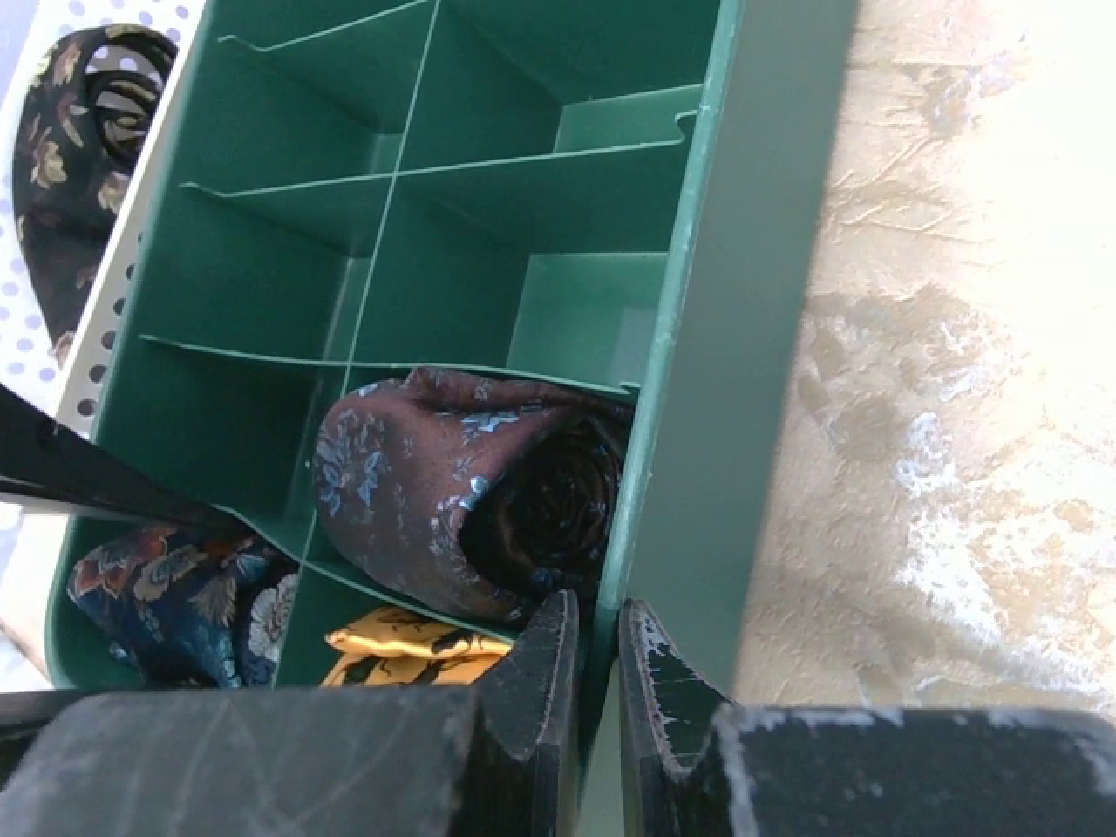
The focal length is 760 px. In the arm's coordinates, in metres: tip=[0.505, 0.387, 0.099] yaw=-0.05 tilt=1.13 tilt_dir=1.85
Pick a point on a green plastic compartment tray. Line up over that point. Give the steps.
Green plastic compartment tray: pixel (433, 183)
Going straight down, the gripper lands at: (738, 624)
Error right in the picture ≈ -0.071 m
Error up in the picture ≈ 0.132 m
Picture right, in the arm's axes = (cos(yaw), sin(yaw)) = (cos(-0.05), sin(-0.05)) = (0.999, -0.050)
Picture up, in the arm's axes = (-sin(yaw), cos(yaw)) = (0.050, 0.999)
Move = error right × picture right + error up × picture up = -0.071 × (0.999, -0.050) + 0.132 × (0.050, 0.999) = (-0.064, 0.135) m
Goal = tip + move = (0.505, 0.387) + (-0.064, 0.135) = (0.441, 0.522) m
Distance to move = √((-0.064)² + 0.135²) = 0.149 m
Lined up already (within 0.02 m)? 0.149 ≥ 0.02, so no
